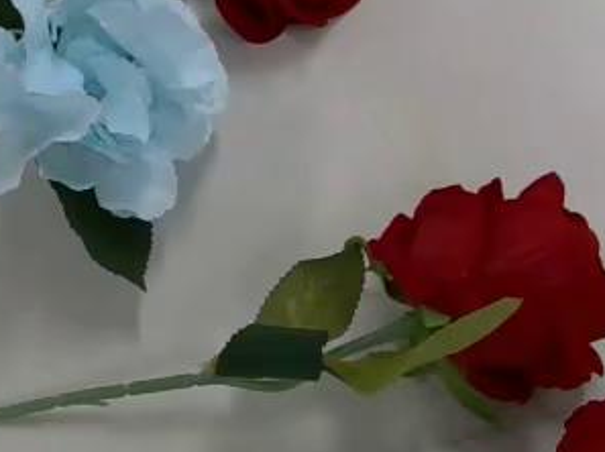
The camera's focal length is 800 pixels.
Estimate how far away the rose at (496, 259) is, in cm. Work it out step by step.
Actual size: about 7.8 cm
Opposite edges: (446, 188), (583, 383)
Apparent size = sqrt((583 - 446)^2 + (383 - 188)^2) = 238 px
Distance = focal length * actual size / apparent size = 800 * 7.8 / 238 = 26.2 cm
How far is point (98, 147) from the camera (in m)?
0.319
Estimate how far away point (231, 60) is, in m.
0.420
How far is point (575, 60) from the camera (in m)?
0.368
